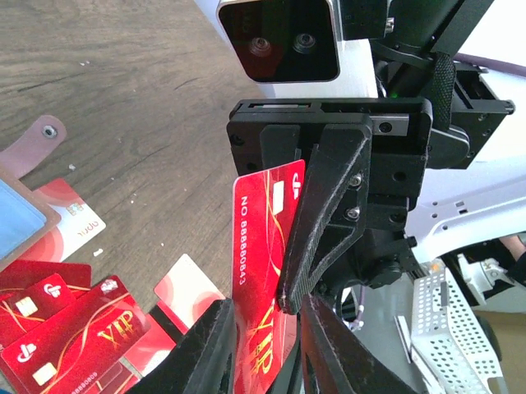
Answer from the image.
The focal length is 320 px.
Operator: Would the centre of the photo get closer to the card holder at (28, 217) if the card holder at (28, 217) were nudged slightly leftward?
Robot: No.
Operator: Would cropping away the left half of this picture keep the red VIP card at (62, 356) in view?
Robot: No.
Operator: If this image were spun half a turn, would the gripper appear left of the red VIP card at (62, 356)?
Robot: Yes.
